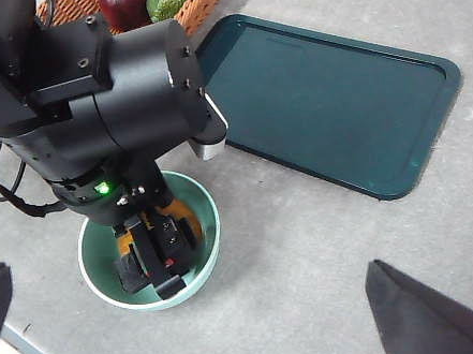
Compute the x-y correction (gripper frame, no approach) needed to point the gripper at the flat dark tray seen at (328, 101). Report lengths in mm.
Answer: Move 138 millimeters to the right and 47 millimeters down.
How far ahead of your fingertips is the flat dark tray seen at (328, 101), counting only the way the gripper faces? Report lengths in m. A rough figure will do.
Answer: 0.36 meters.
